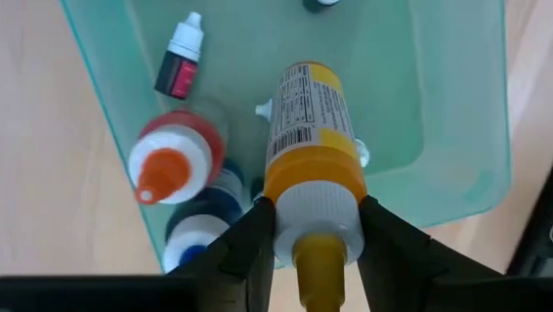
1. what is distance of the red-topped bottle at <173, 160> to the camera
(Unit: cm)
Looks like 13.1 cm.
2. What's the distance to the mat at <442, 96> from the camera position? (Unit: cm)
About 21.4 cm.
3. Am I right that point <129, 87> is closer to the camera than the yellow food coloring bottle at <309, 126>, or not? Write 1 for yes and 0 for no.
0
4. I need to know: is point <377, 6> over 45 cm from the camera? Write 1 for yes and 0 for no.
0
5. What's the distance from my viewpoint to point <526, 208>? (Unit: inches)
It's about 9.7 in away.
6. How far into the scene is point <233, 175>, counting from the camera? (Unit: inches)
About 7.8 in from the camera.
